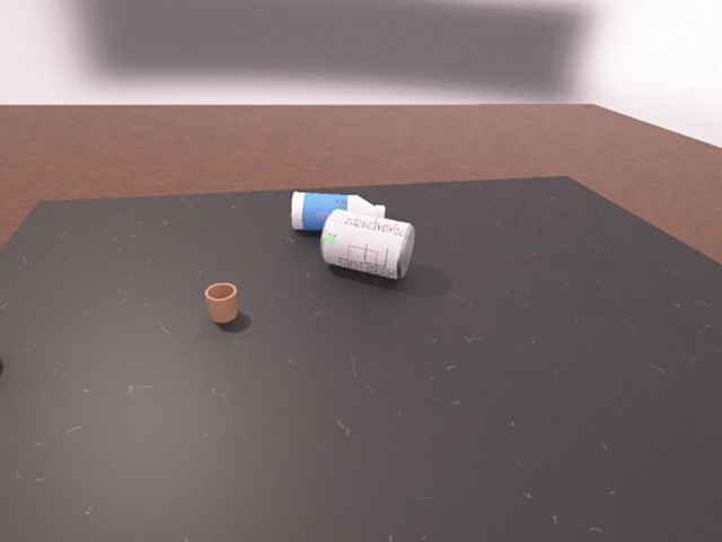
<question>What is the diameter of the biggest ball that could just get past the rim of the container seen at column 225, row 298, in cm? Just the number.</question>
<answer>2.9</answer>
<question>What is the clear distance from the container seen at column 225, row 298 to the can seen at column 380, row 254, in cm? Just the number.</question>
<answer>12.8</answer>
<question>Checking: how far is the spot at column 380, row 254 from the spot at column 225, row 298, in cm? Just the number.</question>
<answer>19.4</answer>
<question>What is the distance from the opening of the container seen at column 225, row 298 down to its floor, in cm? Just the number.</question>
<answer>3.0</answer>
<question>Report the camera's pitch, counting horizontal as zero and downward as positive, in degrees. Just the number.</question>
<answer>33</answer>
